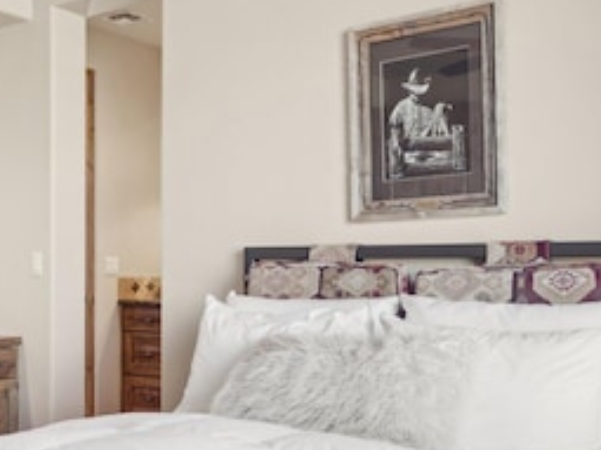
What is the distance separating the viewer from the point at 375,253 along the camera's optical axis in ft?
10.5

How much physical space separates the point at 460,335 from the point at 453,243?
0.69 meters

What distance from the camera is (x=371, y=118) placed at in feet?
10.6

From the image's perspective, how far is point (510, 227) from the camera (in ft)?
9.60

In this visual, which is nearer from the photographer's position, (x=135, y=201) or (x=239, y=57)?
(x=239, y=57)

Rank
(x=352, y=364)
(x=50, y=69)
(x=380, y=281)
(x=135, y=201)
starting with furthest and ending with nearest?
(x=135, y=201) > (x=50, y=69) > (x=380, y=281) > (x=352, y=364)

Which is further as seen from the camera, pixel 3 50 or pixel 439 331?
pixel 3 50

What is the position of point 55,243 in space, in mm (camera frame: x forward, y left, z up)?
(4151, 1192, -93)

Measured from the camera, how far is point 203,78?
370 cm

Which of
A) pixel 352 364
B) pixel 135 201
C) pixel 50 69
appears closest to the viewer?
pixel 352 364

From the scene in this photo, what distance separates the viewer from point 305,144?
3399 mm

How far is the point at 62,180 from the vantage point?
4.20 m

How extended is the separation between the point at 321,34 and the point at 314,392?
1.55 m

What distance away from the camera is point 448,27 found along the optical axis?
306cm

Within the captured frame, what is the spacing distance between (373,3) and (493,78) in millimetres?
584

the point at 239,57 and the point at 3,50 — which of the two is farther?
the point at 3,50

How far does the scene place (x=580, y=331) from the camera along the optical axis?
2.38 metres

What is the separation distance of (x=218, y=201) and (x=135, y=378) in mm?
1925

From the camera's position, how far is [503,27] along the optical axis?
2956 millimetres

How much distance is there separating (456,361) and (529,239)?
2.52 feet

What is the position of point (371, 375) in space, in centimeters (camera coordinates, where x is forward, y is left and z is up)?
(234, -19, -41)

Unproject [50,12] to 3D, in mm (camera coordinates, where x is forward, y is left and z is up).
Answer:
(4239, 1227, 1036)

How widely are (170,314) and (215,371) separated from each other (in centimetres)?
98
